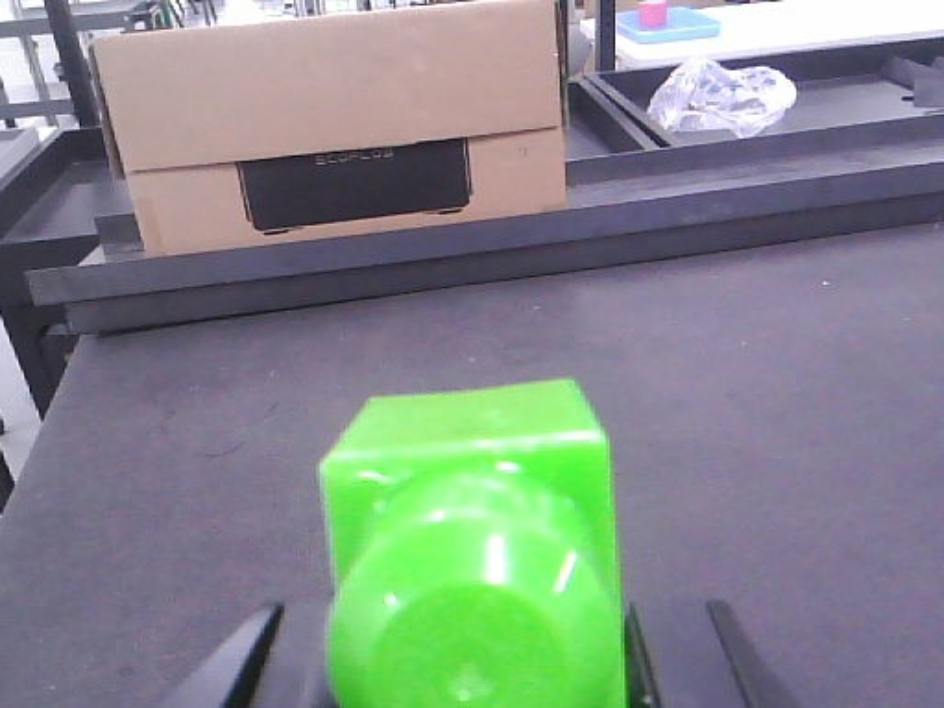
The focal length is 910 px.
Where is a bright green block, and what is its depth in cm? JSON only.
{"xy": [473, 557], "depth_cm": 8.6}
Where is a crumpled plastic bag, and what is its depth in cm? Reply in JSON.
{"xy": [714, 93], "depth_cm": 189.7}
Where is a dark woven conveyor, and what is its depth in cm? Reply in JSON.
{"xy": [834, 407], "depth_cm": 80.1}
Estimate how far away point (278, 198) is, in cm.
101.4
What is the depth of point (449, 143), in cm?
101.7
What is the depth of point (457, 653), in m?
0.083
